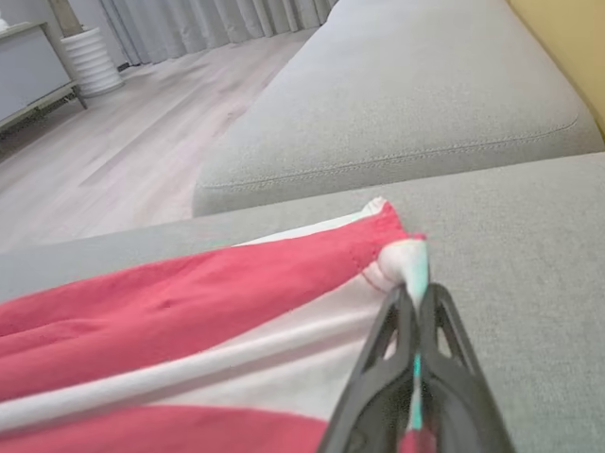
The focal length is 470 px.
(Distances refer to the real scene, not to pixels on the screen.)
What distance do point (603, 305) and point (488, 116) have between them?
393 mm

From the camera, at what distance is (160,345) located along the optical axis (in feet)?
0.814

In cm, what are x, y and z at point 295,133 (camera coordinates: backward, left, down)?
(-67.6, 0.7, -12.8)

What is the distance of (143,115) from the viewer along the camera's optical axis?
257.9cm

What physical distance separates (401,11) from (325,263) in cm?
109.4

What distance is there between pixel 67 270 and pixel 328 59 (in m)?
0.644

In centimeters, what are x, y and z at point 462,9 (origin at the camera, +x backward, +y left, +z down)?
(-106.5, -36.9, -50.8)

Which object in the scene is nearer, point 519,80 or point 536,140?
point 536,140

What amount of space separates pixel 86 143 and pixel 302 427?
97.10 inches

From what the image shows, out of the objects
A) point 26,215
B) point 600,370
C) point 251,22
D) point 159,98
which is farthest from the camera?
point 251,22

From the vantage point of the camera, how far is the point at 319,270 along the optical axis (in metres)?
0.260

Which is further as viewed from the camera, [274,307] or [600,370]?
[274,307]

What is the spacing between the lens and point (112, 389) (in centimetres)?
22.8

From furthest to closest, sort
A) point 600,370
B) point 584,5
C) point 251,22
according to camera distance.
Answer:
point 251,22 > point 584,5 > point 600,370

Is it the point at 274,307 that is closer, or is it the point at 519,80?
the point at 274,307

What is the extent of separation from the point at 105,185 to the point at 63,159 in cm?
58.9

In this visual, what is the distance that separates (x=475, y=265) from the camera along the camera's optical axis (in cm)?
28.6

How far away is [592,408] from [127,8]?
13.777 ft

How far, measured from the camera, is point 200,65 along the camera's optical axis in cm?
334.6

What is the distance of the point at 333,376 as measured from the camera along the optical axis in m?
0.206

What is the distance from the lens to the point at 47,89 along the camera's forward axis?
9.410ft

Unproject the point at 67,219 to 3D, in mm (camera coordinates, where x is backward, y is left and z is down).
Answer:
(-1693, 733, -16)

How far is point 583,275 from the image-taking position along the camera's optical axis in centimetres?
24.9
